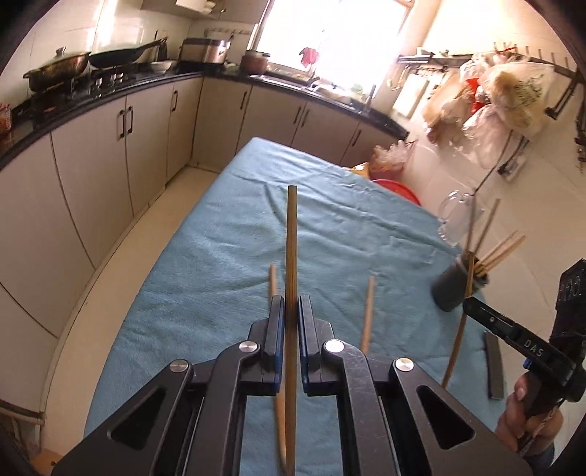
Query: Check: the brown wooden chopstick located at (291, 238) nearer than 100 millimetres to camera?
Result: no
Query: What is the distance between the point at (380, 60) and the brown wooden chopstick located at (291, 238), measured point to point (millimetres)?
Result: 2086 millimetres
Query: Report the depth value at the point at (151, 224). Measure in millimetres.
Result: 1114 millimetres
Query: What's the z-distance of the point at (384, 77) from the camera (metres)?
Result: 1.349 metres
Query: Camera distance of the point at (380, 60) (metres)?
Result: 1.316 metres
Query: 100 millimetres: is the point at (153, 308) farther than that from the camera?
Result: yes
